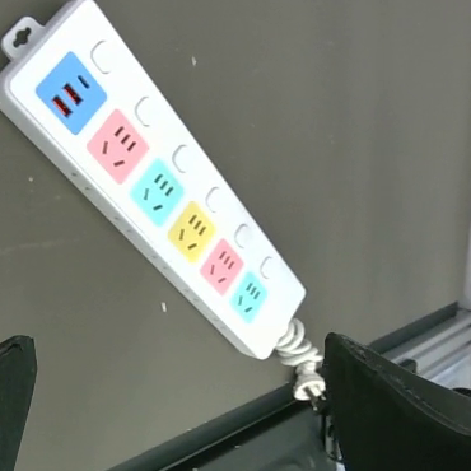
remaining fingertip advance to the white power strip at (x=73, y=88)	18.5 centimetres.
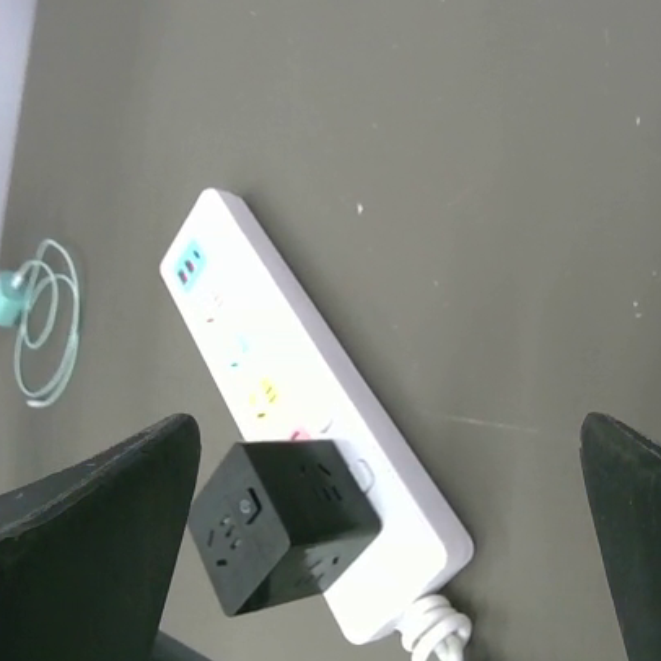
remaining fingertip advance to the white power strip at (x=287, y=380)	13.7 centimetres.
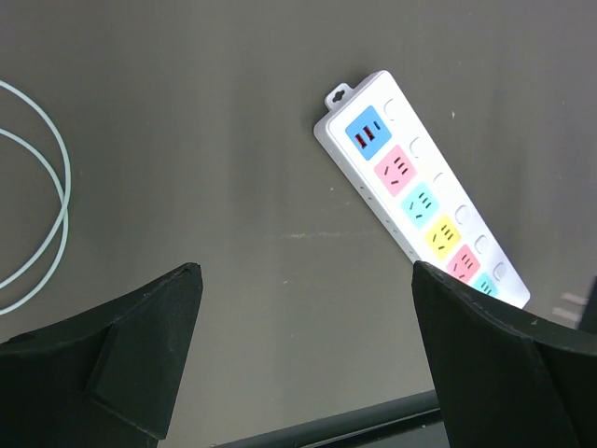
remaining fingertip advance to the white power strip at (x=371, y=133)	17.4 centimetres.
